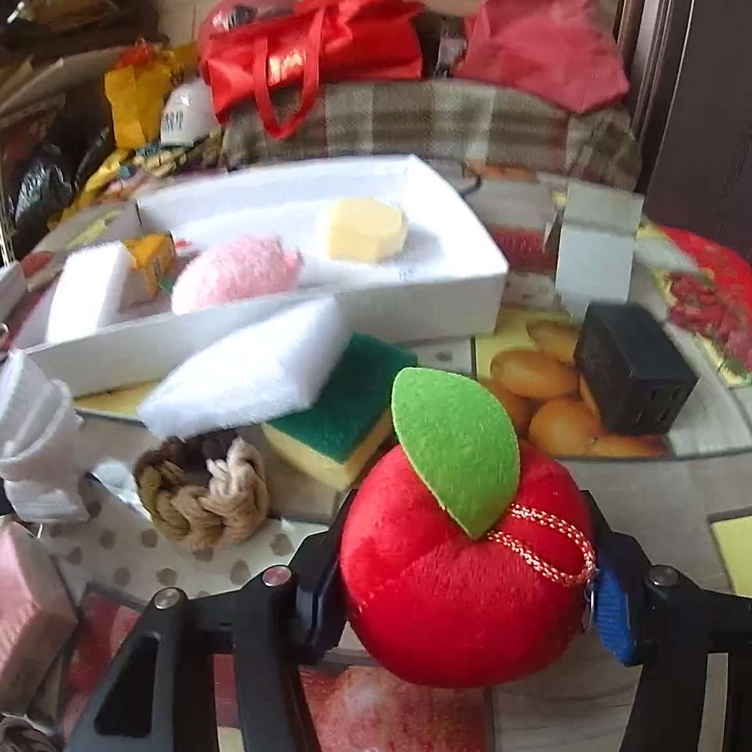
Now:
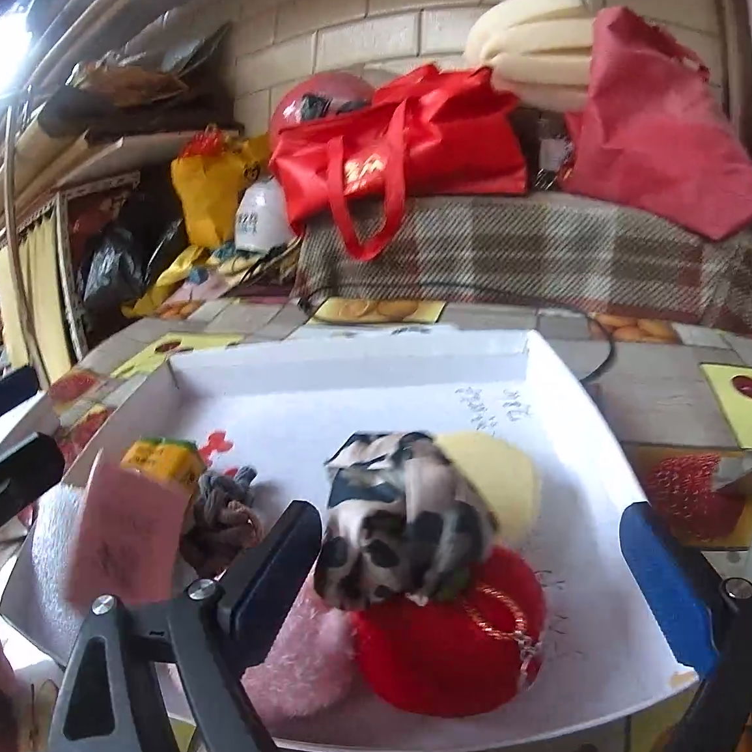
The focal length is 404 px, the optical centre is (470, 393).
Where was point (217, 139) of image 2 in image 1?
[148, 49]
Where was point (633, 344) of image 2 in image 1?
[498, 180]
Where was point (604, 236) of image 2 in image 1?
[484, 110]
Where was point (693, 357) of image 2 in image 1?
[545, 189]
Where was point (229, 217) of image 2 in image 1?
[155, 118]
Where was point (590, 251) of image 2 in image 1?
[471, 122]
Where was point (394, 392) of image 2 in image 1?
[309, 203]
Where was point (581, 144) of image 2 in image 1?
[472, 41]
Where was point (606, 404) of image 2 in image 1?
[466, 208]
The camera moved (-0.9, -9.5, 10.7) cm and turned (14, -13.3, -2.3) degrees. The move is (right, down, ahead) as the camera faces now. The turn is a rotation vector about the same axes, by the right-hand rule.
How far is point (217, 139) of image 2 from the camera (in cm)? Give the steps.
Same point in image 1: (148, 49)
Lens distortion: too large to triangulate
Estimated depth ≈ 57.1 cm
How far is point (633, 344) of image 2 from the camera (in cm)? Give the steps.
Same point in image 1: (498, 180)
Lens distortion: too large to triangulate
Estimated depth ≈ 36.1 cm
